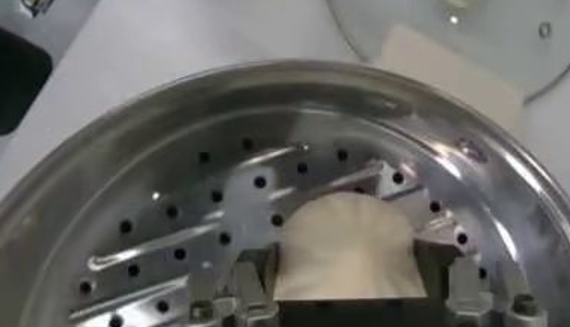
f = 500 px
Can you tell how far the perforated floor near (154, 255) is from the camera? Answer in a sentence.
From the lens, the perforated floor near (154, 255) is about 27.4 cm away.

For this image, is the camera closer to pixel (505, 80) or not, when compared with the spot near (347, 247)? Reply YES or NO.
NO

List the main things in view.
In view are a shiny metal pan with holes, a pale rounded object, gripper jaws, a clear glass lid, a flat beige piece and a dark object on the left.

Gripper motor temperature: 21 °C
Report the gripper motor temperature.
21 °C

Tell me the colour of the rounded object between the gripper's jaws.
The rounded object is pale beige.

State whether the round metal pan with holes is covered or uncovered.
The metal pan is uncovered.

